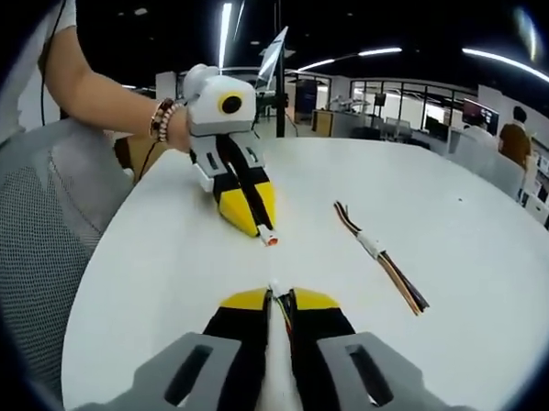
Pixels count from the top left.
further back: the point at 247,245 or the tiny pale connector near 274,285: point at 247,245
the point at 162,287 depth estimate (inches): 4.7
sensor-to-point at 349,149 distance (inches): 20.6
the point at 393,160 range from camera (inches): 18.0
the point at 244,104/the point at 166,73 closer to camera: point at 244,104
